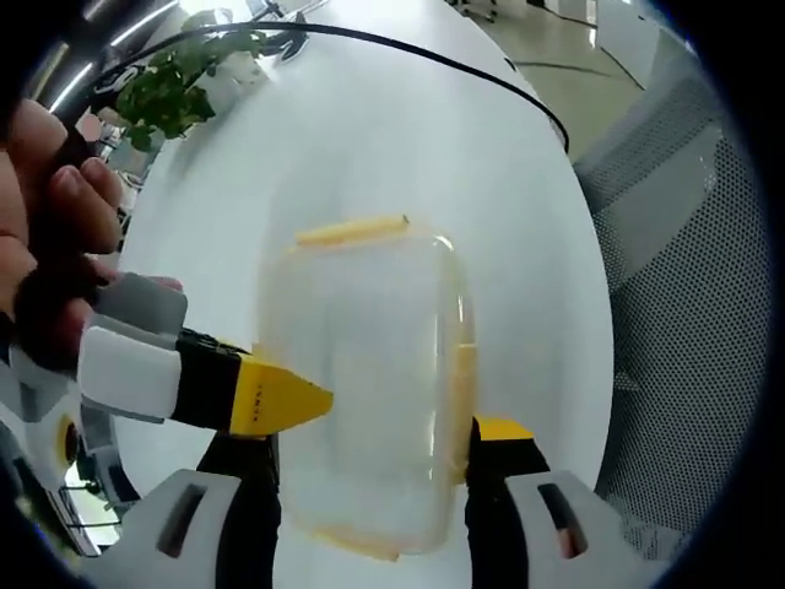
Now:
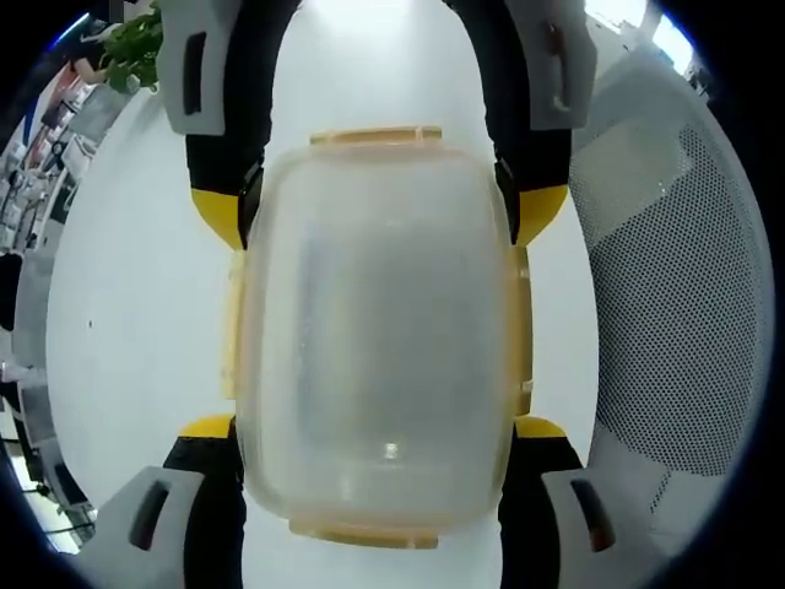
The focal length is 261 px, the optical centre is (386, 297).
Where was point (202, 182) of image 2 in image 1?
moved
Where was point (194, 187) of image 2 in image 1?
moved
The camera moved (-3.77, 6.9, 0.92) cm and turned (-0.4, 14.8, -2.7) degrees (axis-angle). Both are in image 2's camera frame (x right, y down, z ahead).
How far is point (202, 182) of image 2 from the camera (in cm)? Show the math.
Same point in image 1: it moved, so can't triangulate
Estimated depth ≈ 7.0 cm
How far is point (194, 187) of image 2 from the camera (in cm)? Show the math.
Same point in image 1: it moved, so can't triangulate
Estimated depth ≈ 7.1 cm
